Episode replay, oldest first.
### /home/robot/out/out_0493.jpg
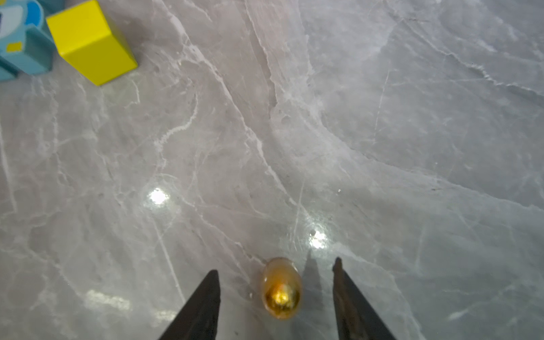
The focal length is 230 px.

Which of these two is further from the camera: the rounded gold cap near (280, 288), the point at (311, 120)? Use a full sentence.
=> Of the rounded gold cap near (280, 288) and the point at (311, 120), the more remote from the camera is the point at (311, 120).
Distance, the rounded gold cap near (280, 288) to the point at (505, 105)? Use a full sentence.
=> The Euclidean distance from the rounded gold cap near (280, 288) to the point at (505, 105) measures 184 mm.
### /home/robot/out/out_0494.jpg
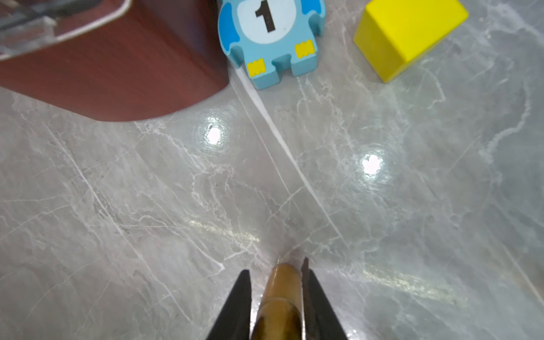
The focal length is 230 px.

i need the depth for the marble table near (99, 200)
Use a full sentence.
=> The marble table near (99, 200) sits 149 mm from the camera.
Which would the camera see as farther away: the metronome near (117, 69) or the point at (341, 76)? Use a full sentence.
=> For the metronome near (117, 69) versus the point at (341, 76), the deeper object is the point at (341, 76).
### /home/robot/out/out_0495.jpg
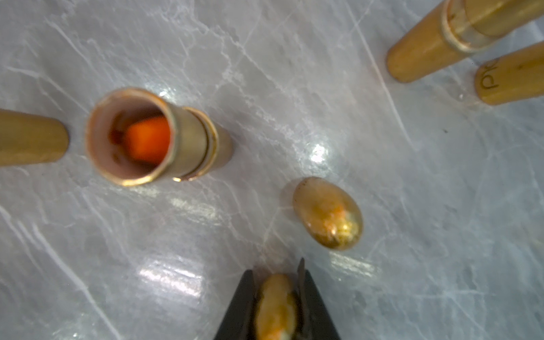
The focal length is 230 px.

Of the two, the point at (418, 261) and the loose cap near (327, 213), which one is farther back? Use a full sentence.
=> Of the point at (418, 261) and the loose cap near (327, 213), the more remote from the camera is the point at (418, 261).
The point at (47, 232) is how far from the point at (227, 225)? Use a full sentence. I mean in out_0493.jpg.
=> In the real scene, the point at (227, 225) and the point at (47, 232) are separated by 99 mm, point to point.
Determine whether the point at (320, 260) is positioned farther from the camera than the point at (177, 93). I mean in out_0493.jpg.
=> nope
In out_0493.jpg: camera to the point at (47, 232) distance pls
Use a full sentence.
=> Relative to the camera, the point at (47, 232) sits at a depth of 131 mm.
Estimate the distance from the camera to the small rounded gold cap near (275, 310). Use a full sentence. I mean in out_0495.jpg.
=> The small rounded gold cap near (275, 310) lies at roughly 81 mm from the camera.
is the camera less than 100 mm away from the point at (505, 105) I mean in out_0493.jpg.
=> nope
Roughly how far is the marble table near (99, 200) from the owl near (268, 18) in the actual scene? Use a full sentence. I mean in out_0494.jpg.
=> The distance from the marble table near (99, 200) to the owl near (268, 18) is 145 mm.
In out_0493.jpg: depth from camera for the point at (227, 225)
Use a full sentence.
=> The depth of the point at (227, 225) is 131 mm.
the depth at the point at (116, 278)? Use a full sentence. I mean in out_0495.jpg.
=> Seen from the camera, the point at (116, 278) lies at a depth of 102 mm.
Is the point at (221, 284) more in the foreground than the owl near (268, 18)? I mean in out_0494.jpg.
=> nope
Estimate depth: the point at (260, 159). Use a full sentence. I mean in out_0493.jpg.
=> The camera's distance to the point at (260, 159) comes out to 140 mm.
